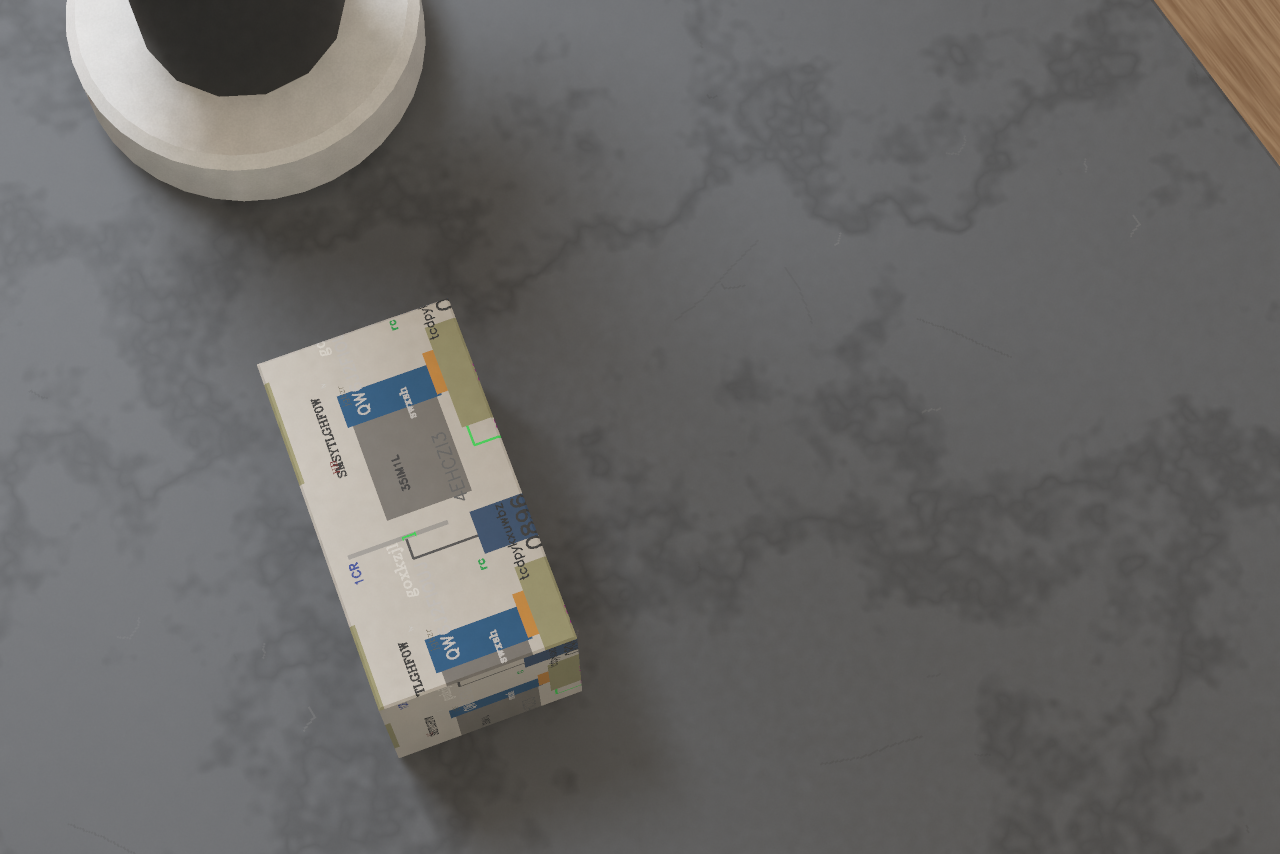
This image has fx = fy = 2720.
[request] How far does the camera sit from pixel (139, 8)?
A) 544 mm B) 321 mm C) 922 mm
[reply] C
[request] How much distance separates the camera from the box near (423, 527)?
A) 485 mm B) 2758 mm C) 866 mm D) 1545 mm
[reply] C
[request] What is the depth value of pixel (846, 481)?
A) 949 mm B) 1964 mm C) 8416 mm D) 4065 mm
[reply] A
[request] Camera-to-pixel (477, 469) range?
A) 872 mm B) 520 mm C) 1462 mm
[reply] A
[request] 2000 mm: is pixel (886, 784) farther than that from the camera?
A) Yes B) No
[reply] B
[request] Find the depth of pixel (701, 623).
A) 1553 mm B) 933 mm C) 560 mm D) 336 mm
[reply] B
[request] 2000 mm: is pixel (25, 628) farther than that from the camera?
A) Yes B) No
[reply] B
